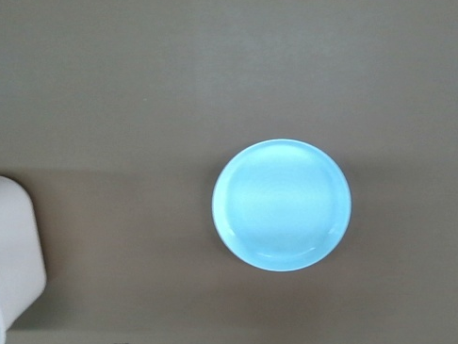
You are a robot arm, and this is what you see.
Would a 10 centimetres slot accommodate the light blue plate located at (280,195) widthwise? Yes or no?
no
